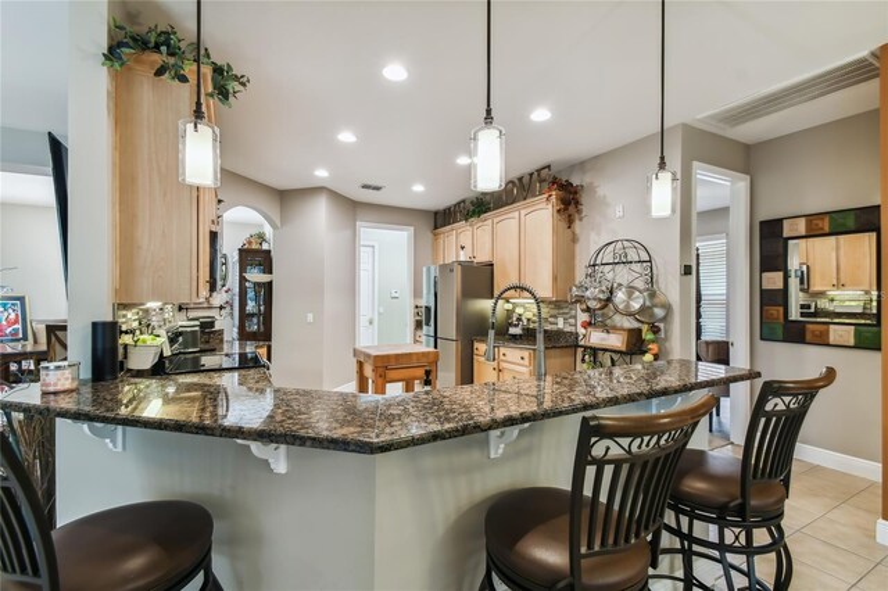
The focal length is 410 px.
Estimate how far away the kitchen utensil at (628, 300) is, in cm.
345.9
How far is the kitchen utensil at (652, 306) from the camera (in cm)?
334.4
